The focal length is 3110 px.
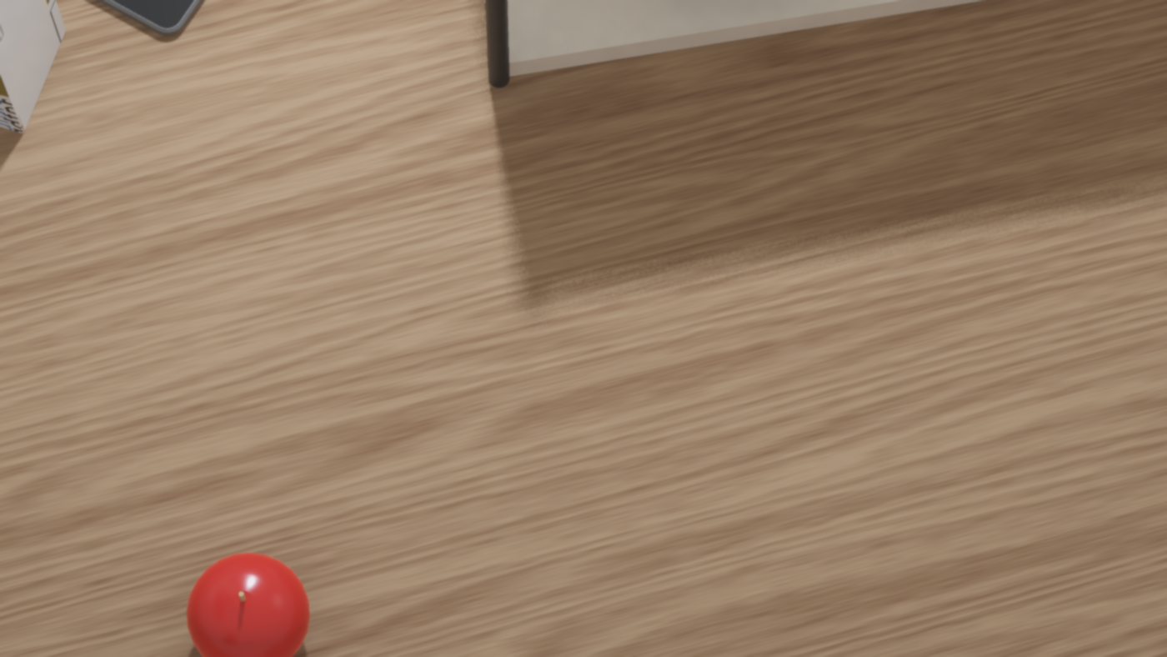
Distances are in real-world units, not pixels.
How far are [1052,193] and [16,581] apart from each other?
1.991 ft

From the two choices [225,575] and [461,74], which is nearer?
[225,575]

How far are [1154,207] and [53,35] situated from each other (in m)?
0.623

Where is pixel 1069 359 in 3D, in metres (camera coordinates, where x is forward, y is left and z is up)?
(1.704, -0.266, -0.017)

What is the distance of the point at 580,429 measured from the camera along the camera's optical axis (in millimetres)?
1687

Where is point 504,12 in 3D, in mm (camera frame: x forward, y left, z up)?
(1671, 42, 169)

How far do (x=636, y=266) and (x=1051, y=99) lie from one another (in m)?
0.256

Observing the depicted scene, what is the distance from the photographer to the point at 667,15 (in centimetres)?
175.4

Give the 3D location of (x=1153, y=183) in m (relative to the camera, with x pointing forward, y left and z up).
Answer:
(1.741, -0.319, 0.081)

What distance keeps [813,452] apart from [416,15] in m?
0.341

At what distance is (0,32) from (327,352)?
245 millimetres

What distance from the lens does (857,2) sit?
1758mm

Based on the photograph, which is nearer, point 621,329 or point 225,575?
point 225,575

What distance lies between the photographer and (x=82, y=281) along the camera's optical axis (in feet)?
5.622

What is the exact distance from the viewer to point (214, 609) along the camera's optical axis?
5.224 feet

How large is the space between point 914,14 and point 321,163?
0.348 meters

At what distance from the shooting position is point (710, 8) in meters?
1.755

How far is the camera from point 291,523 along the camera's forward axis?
1.667 meters

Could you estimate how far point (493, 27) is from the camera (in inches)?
66.31

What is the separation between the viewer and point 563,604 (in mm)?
1653
